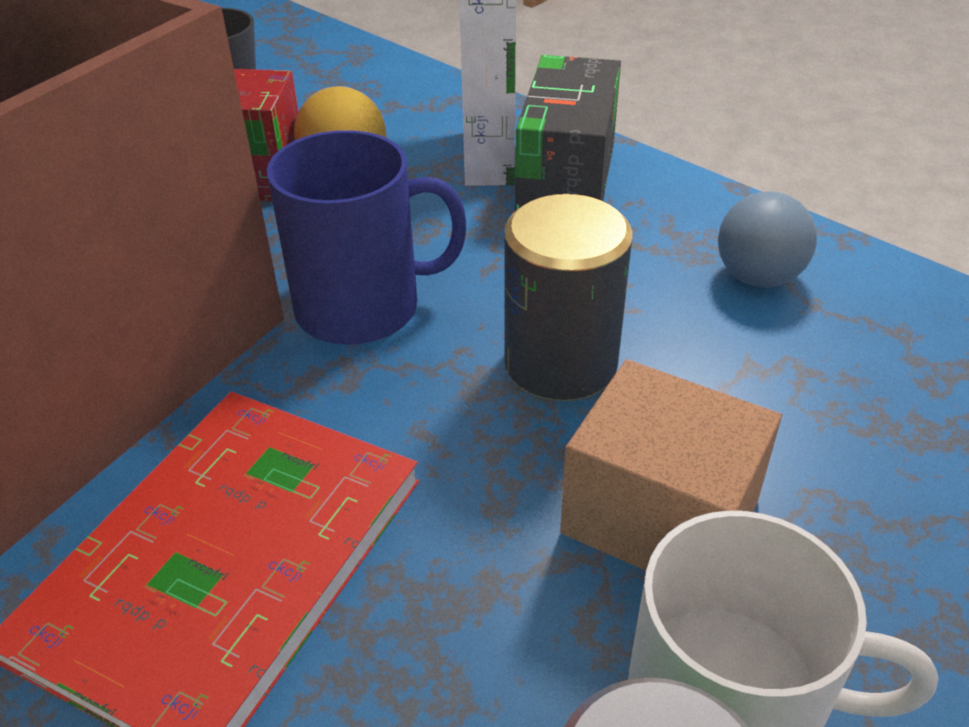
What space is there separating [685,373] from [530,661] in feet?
0.760

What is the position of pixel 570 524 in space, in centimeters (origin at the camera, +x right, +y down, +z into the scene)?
(4.6, 8.7, 51.5)

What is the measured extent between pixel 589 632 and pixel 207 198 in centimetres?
32.6

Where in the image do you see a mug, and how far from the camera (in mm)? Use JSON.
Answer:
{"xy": [765, 624], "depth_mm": 476}

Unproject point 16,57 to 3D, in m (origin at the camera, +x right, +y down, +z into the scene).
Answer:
(-0.310, -0.203, 0.632)

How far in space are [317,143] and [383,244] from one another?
0.090 metres

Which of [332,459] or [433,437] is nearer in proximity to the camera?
[332,459]

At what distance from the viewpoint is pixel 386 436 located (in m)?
0.580

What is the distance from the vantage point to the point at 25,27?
60.6 cm

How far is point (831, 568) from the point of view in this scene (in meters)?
0.417

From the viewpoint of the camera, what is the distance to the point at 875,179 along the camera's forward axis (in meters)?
2.253

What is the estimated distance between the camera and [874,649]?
394 millimetres

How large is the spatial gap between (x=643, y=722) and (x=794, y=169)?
7.095 ft

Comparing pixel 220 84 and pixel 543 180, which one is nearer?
pixel 220 84

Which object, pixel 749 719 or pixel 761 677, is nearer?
pixel 749 719

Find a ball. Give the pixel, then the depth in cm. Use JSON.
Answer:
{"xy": [767, 239], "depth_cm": 63.7}

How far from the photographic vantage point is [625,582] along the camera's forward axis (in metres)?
0.501

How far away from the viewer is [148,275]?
21.21 inches

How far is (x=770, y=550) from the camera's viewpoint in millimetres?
442
